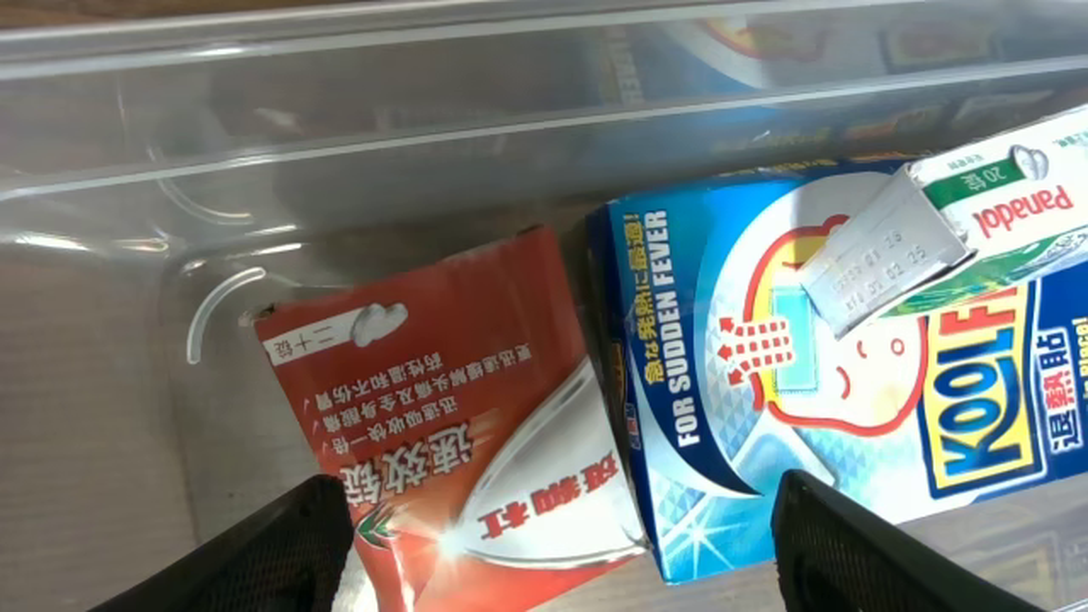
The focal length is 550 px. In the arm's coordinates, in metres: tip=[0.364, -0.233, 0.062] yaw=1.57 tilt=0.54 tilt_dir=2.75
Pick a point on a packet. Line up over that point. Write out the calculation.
Packet: at (432, 366)
Spot straight below the gripper: (518, 464)
Error right in the image ≈ -0.019 m
Error up in the image ≈ 0.022 m
Image right, in the arm's axes = (cos(yaw), sin(yaw)) = (cos(1.57), sin(1.57)) = (0.001, 1.000)
Image up, in the arm's axes = (-sin(yaw), cos(yaw)) = (-1.000, 0.001)
Move = error right * image right + error up * image up = -0.019 * (0.001, 1.000) + 0.022 * (-1.000, 0.001) = (-0.022, -0.019) m
Target = tip + move = (0.364, -0.233) + (-0.022, -0.019) = (0.342, -0.252) m
Distance to move = sqrt((-0.022)^2 + (-0.019)^2) = 0.029 m
Already lined up (within 0.02 m)? 0.029 >= 0.02, so no
